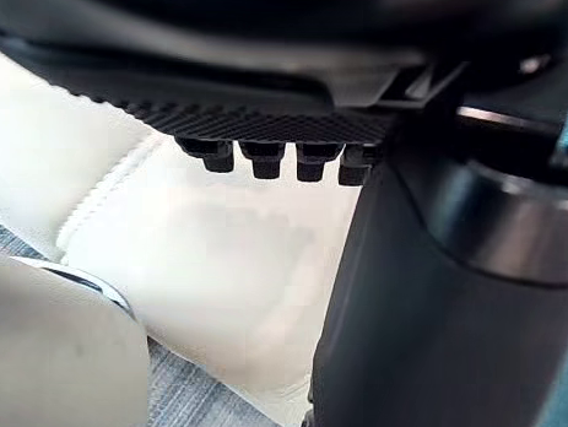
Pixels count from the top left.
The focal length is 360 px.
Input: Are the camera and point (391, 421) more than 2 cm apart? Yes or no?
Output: yes
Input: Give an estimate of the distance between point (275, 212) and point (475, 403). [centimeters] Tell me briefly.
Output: Around 20.7 cm.
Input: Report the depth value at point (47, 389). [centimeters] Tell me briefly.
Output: Around 12.6 cm.
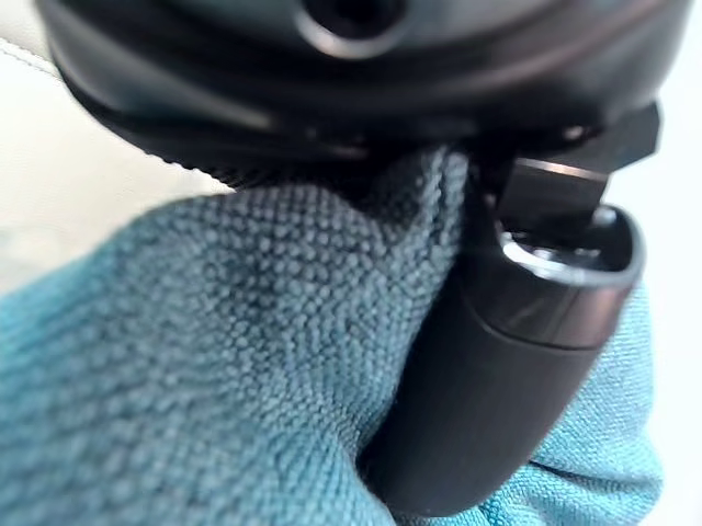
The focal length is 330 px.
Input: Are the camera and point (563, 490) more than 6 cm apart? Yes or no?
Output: yes
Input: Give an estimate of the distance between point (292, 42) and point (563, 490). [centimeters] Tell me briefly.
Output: Around 10.8 cm.
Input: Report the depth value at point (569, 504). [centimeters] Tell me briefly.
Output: Around 8.1 cm.
